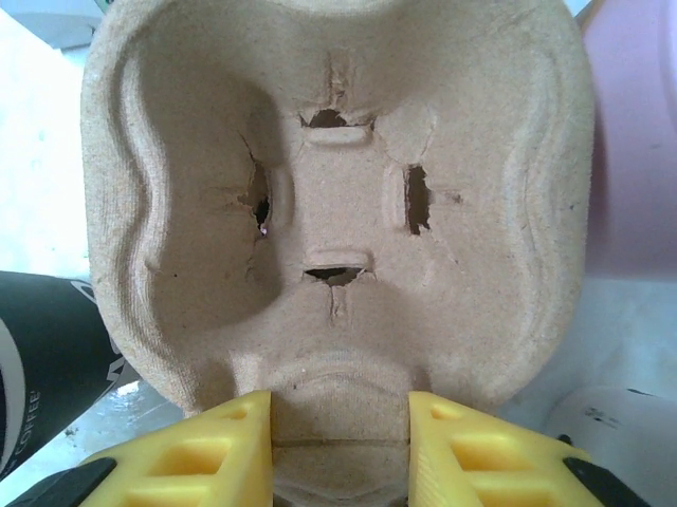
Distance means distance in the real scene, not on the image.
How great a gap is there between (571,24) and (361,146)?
0.053 m

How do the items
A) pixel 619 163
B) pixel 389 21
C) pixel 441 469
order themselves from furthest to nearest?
pixel 619 163, pixel 389 21, pixel 441 469

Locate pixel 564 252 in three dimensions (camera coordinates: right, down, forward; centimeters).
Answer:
(4.6, -0.1, 8.4)

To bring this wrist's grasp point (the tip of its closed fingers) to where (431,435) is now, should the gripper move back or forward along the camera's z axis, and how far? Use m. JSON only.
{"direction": "back", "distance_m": 0.022}

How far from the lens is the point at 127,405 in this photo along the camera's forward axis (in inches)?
8.28

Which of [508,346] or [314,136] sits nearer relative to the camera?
[508,346]

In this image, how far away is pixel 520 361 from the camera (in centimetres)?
8.8

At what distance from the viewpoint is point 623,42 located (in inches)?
3.82

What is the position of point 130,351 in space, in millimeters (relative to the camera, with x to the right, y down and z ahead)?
(-43, 19, 86)

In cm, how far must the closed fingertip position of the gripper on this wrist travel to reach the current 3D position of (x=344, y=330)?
1.9

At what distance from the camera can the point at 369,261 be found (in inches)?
4.48

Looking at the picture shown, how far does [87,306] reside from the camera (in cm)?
17.1

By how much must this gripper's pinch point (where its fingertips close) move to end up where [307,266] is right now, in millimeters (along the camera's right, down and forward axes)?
(-9, -33, 20)

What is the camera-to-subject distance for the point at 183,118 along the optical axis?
91 mm

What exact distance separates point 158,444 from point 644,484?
0.163m

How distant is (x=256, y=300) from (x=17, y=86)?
0.660ft

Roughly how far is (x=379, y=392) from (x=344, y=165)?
0.197 feet

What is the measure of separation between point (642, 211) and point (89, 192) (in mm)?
130

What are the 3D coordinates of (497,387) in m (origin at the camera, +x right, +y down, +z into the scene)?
(0.034, 0.028, 0.089)

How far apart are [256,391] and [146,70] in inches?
2.74

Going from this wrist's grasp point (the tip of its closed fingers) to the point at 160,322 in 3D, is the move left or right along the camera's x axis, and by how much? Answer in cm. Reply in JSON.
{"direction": "left", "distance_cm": 3.8}

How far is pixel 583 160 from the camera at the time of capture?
82 mm

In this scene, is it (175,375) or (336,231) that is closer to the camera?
(175,375)

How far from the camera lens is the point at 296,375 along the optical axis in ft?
0.287

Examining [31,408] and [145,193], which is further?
[31,408]

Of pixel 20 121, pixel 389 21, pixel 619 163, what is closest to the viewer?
pixel 389 21

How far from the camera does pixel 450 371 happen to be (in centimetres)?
9.3
